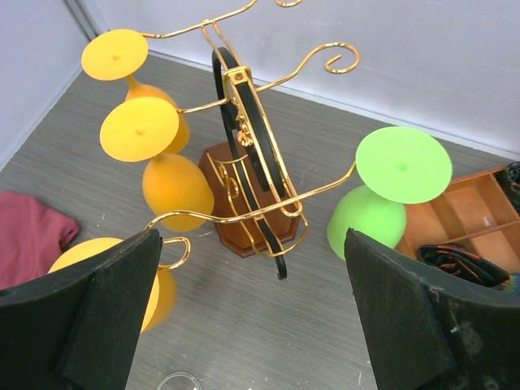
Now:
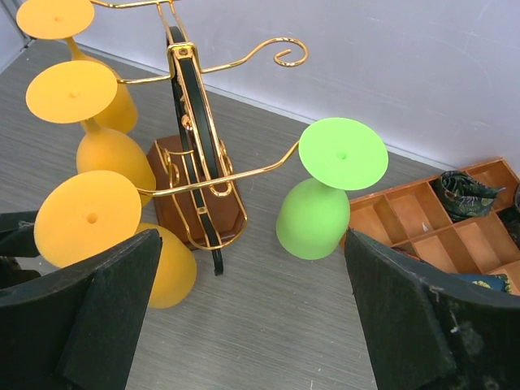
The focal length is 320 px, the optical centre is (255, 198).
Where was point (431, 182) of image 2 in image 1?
[495, 174]
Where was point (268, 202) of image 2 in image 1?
[318, 196]
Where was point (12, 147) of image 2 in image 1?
[86, 147]
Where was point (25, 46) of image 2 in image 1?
hidden
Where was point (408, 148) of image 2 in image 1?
[470, 136]
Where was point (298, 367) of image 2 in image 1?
[347, 358]
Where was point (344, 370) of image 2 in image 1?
hidden
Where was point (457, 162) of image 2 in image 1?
out of view
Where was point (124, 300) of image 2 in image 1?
on the gripper
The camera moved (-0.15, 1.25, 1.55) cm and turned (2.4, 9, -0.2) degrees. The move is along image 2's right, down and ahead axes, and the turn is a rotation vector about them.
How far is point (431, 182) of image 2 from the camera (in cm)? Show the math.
Match in image 1: (495, 174)
Lens distortion: small
Corrected for the turn = (495, 174) rotated by (-2.4, -9, 0.2) degrees = (424, 190)
Parallax in y = 190 − 182 = 8 px, too small to triangulate
Estimated depth ≈ 54.3 cm
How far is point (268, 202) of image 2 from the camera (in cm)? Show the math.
Match in image 1: (318, 196)
Lens distortion: small
Corrected for the turn = (318, 196) rotated by (-2.4, -9, 0.2) degrees = (267, 209)
Parallax in y = 209 − 202 = 7 px, too small to triangulate
Estimated depth ≈ 54.6 cm
